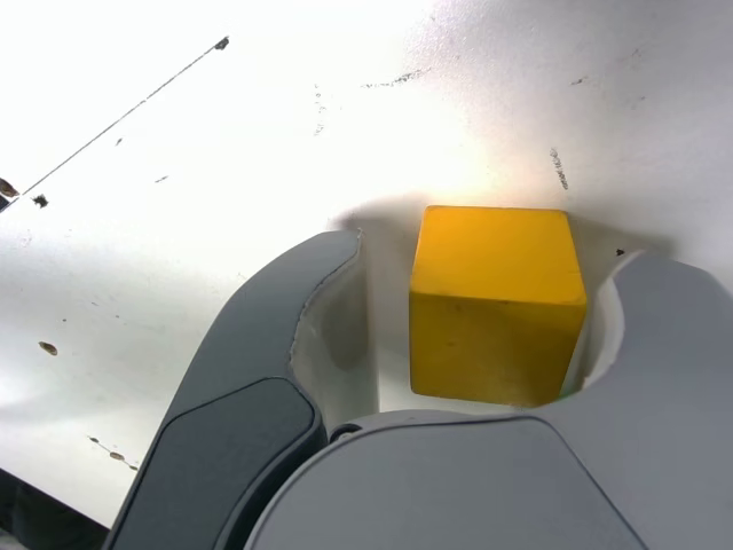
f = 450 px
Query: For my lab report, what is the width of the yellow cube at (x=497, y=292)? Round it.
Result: 0.04 m
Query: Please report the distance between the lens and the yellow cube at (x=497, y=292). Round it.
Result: 0.10 m
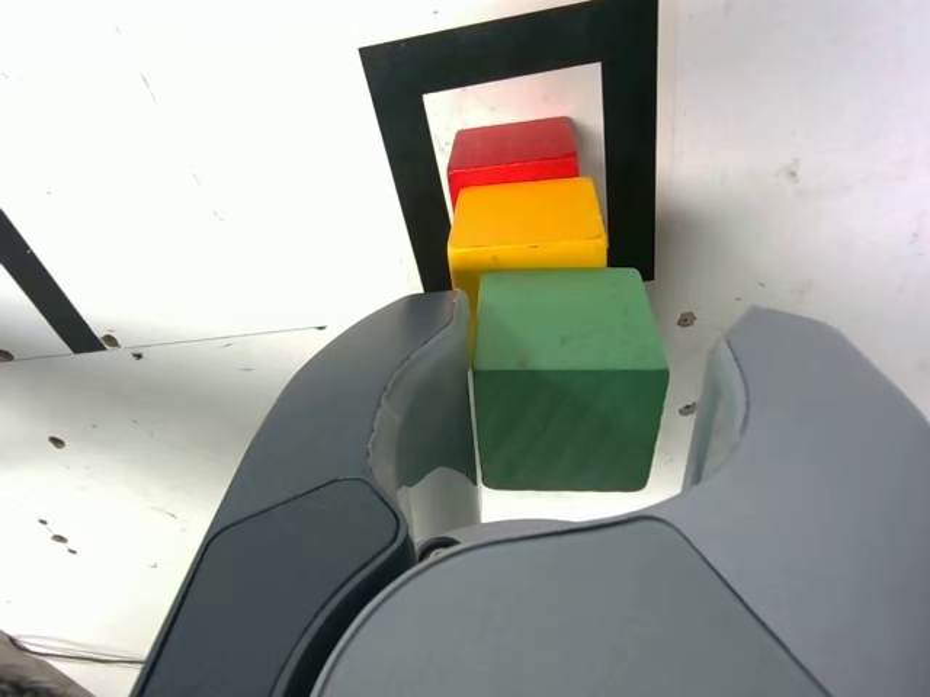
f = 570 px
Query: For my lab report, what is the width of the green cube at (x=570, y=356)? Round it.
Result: 0.04 m
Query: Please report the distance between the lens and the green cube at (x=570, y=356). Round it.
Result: 0.11 m
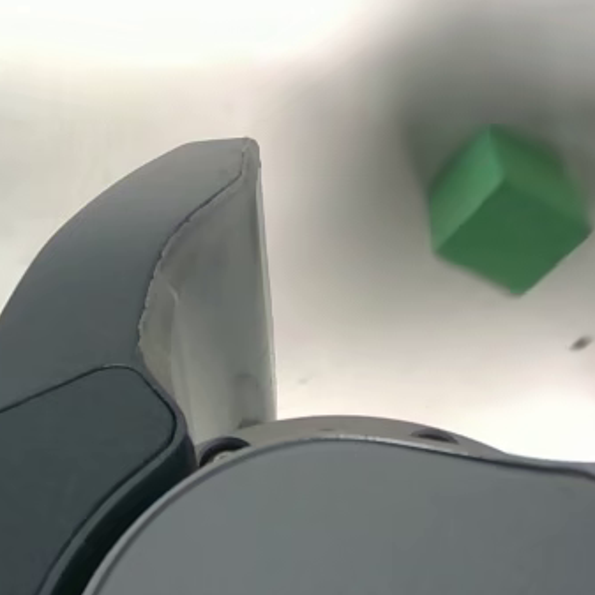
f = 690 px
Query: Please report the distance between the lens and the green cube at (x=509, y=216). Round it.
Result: 0.24 m
